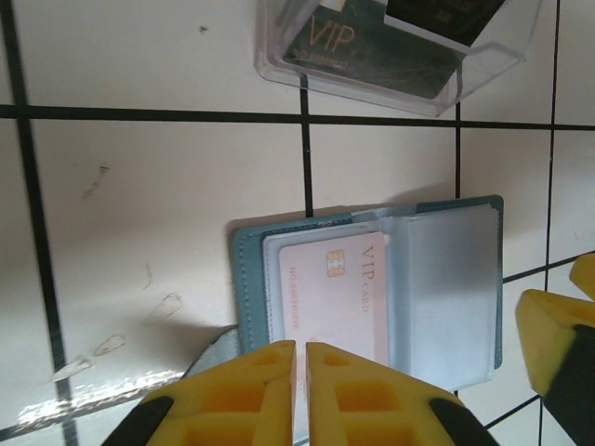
[INFO] the dark VIP credit card seen at x=367, y=51 distance from lens (millimeters): 148
[INFO] the spot at pixel x=272, y=149 range from camera (millimeters): 152
[INFO] closest to lens, the white VIP credit card seen at x=333, y=297 or the spot at pixel x=316, y=45: spot at pixel x=316, y=45
